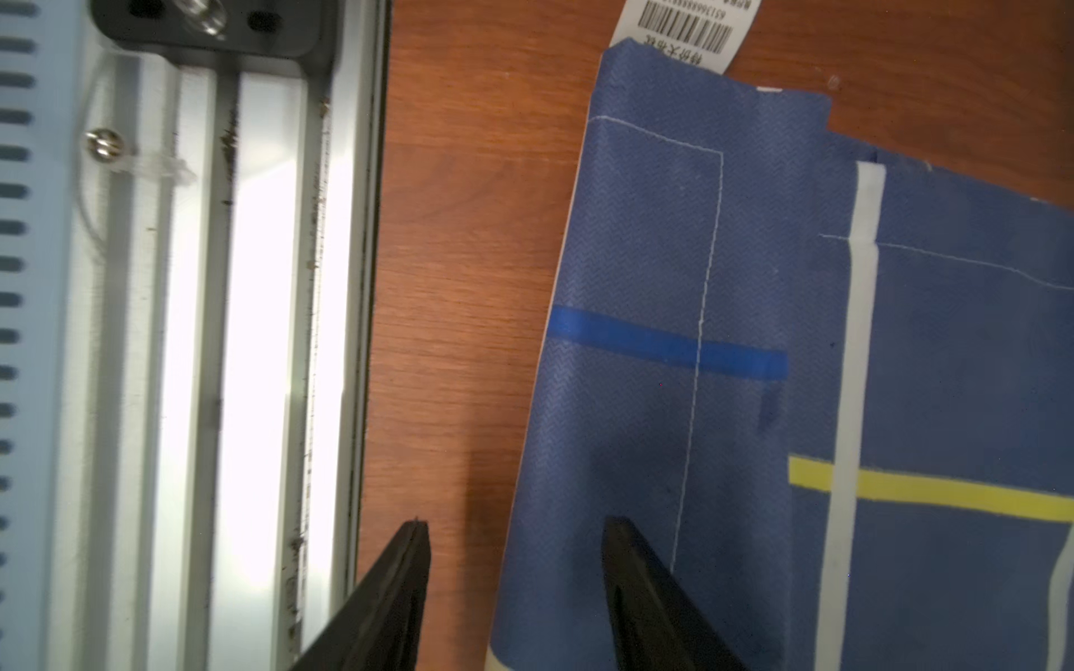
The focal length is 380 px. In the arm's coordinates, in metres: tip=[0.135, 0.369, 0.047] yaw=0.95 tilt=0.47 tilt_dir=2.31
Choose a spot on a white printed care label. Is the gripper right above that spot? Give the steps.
White printed care label: pixel (699, 31)
Where the gripper would land: (521, 513)
Error right in the picture: about 0.062 m
Error up in the picture: about 0.147 m
Picture right, in the arm's axes = (cos(yaw), sin(yaw)) = (cos(0.95), sin(0.95)) = (0.582, 0.813)
Picture up, in the arm's axes = (-sin(yaw), cos(yaw)) = (-0.813, 0.582)
Move = error right * picture right + error up * picture up = 0.062 * (0.582, 0.813) + 0.147 * (-0.813, 0.582) = (-0.083, 0.136) m
New position = tip + move = (0.135, 0.369) + (-0.083, 0.136) = (0.052, 0.505) m
Distance to move = sqrt((-0.083)^2 + 0.136^2) = 0.159 m
Lined up (within 0.02 m)? 0.159 >= 0.02, so no
